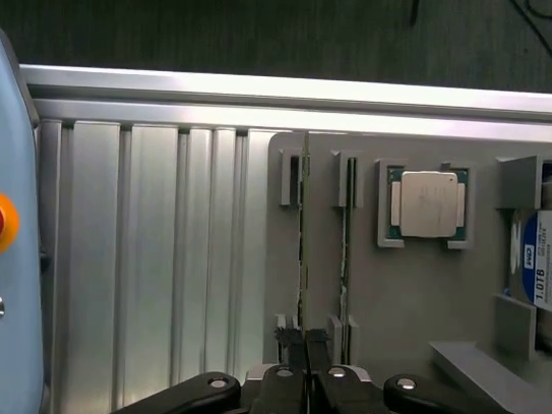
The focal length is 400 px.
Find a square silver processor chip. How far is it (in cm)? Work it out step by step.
Position in the image: (427, 191)
Edge pixels: (429, 172), (429, 237)
Size in pixels = 237 - 172 = 65 px
Actual size: about 4.3 cm
Depth = focal length * actual size / size in pixels = 400 * 4.3 / 65 = 26.5 cm
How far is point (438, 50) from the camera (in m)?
1.154
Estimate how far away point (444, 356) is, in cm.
25.8
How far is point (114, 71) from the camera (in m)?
0.272
